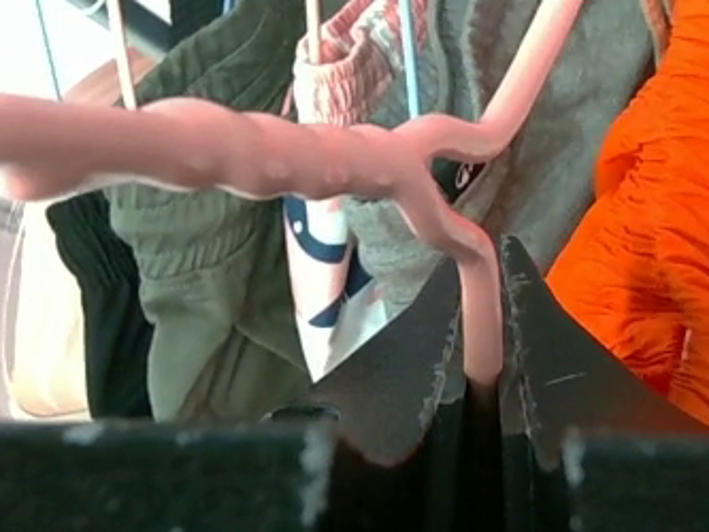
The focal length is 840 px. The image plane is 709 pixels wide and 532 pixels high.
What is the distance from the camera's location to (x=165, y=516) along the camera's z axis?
0.039 m

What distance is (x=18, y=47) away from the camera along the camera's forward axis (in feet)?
2.479

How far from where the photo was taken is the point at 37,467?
40 millimetres

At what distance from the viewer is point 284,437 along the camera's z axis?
0.039 m

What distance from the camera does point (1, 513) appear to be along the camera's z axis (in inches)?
1.57

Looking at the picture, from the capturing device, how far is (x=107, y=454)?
0.132ft

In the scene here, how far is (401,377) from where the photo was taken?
95 millimetres

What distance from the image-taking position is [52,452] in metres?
0.041

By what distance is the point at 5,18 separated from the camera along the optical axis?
722mm
